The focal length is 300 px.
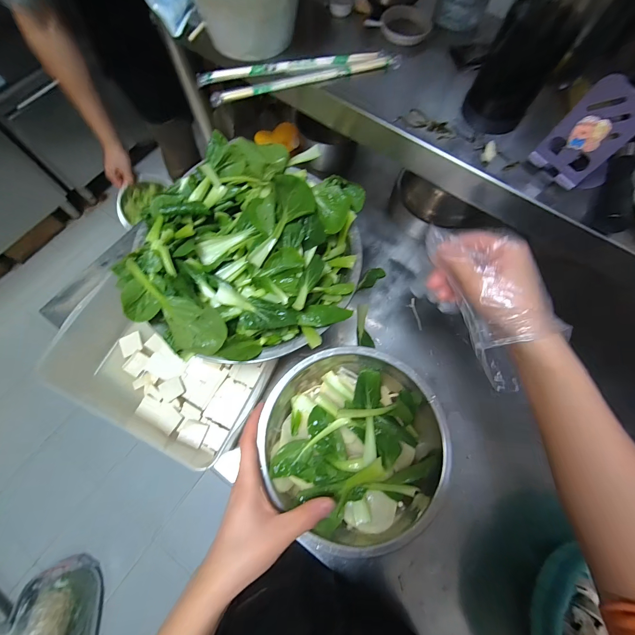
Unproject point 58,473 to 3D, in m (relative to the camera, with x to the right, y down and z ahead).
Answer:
(-1.041, 0.627, 1.201)

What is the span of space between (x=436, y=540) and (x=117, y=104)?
201.8 centimetres

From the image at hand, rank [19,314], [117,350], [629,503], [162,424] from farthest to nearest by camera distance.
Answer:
1. [19,314]
2. [117,350]
3. [162,424]
4. [629,503]

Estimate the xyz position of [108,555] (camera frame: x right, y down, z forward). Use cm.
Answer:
(-76.7, 87.5, 109.6)

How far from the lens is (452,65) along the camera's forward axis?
0.411 metres

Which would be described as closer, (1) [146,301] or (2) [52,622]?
(1) [146,301]

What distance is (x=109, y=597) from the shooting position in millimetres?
1037

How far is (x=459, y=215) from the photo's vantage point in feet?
2.003

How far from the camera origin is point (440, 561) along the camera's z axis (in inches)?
18.61

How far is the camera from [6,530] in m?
1.113

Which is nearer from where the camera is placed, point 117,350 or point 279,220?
point 279,220

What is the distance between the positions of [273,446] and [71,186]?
173.5cm

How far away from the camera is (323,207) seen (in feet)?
1.417

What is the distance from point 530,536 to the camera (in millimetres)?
459

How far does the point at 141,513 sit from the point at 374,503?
4.092 ft

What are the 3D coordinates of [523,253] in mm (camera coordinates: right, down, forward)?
(180, -56, 261)

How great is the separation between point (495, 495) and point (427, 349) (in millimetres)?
259

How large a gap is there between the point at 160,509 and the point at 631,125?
5.039ft

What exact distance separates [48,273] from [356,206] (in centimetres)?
166.8

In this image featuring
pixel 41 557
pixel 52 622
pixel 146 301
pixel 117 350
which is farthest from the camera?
pixel 41 557

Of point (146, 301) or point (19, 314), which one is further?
point (19, 314)

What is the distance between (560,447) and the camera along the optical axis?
10.04 inches

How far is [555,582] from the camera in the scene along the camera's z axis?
37.1 cm
